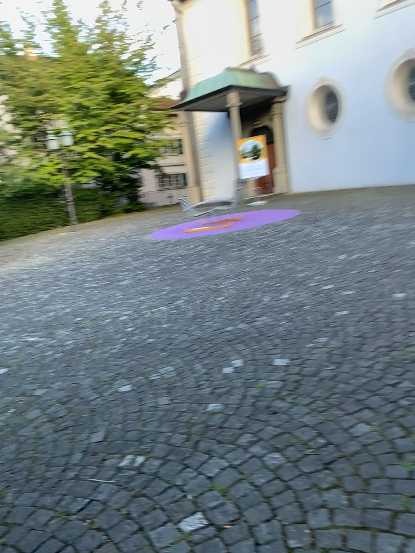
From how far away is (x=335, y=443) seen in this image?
6.78 feet

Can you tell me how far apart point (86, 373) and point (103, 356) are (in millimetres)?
299

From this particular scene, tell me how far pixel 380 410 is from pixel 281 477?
0.67 m

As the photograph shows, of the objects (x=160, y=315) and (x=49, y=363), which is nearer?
(x=49, y=363)

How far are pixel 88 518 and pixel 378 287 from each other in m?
3.24

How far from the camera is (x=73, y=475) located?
2.22m

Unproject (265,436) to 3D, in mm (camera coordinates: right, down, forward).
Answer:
(289, 808, 2234)

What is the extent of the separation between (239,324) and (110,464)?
1.90 m

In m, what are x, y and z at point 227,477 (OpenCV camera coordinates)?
(0.09, 0.89, 1.98)

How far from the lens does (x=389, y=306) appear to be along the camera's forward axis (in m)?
3.69

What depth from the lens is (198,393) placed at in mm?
2830

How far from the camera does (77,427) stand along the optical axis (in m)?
2.67

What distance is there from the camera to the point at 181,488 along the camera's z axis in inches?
77.4

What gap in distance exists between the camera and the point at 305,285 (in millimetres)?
4742

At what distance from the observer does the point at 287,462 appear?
2.00 metres

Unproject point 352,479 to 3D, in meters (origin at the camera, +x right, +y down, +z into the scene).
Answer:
(0.57, 0.82, 1.80)

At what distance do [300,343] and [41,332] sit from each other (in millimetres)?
2767

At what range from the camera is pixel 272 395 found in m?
2.63

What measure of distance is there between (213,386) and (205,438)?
57cm
